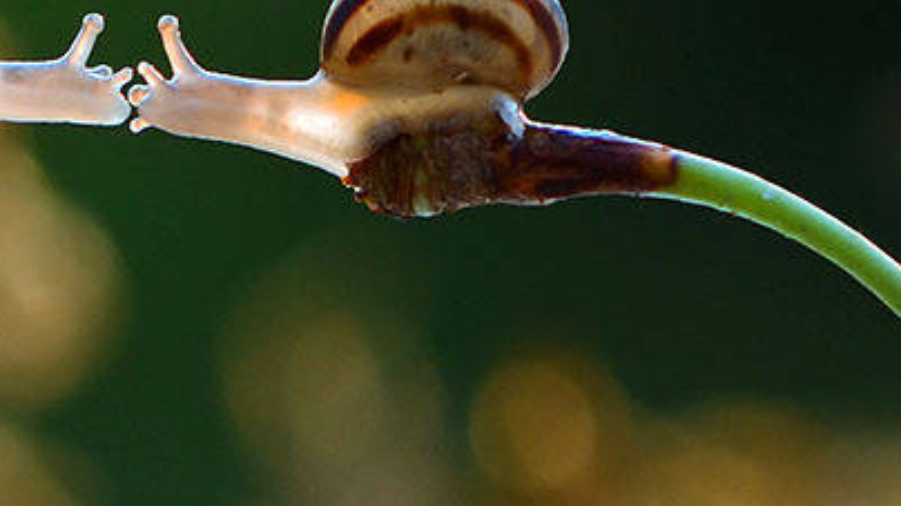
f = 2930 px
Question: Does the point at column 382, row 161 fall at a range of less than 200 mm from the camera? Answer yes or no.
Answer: yes

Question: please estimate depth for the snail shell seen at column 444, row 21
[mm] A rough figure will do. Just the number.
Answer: 135

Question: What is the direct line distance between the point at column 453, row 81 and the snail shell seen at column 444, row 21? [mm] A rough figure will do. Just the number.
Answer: 4

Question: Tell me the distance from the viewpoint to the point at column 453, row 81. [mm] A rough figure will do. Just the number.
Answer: 138

